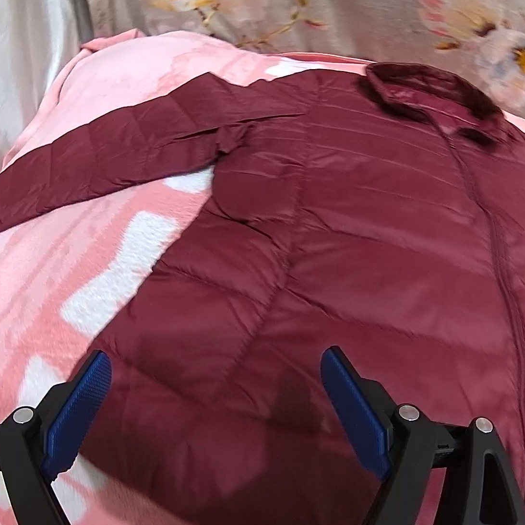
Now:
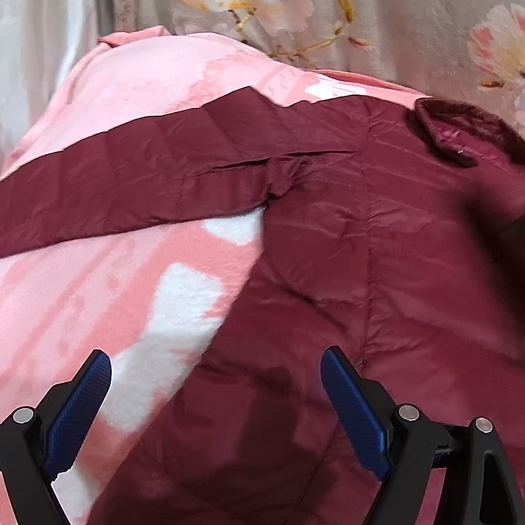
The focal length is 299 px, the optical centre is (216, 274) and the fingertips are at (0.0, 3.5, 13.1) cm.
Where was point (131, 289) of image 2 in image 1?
[105, 234]
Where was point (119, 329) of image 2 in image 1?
[95, 262]
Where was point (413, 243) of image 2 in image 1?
[348, 177]
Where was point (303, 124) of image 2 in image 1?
[254, 96]
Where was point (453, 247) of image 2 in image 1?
[390, 178]
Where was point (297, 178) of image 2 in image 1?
[246, 139]
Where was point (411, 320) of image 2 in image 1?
[339, 232]
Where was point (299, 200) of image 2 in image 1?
[241, 153]
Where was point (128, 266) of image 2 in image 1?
[104, 218]
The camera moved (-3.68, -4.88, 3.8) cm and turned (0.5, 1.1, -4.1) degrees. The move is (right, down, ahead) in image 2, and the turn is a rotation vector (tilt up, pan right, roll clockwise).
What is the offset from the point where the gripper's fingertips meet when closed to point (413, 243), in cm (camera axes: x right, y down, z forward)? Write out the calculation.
In image 1: (348, 177)
Lens distortion: too large to triangulate
Depth ≈ 18.8 cm
Right of the camera ≈ 14.8 cm
Down from the camera ≈ -2.4 cm
Offset = (right, down, depth) − fingertips = (14.8, -2.4, 18.8) − (0.0, 3.5, 13.1) = (14.8, -5.9, 5.7) cm
If I closed now, would that point be between the fingertips? no
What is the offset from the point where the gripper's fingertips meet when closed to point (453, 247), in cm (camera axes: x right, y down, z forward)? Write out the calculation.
In image 1: (390, 178)
Lens distortion: too large to triangulate
Depth ≈ 18.2 cm
Right of the camera ≈ 18.9 cm
Down from the camera ≈ -2.2 cm
Offset = (right, down, depth) − fingertips = (18.9, -2.2, 18.2) − (0.0, 3.5, 13.1) = (18.9, -5.7, 5.1) cm
If I closed now, would that point be between the fingertips? no
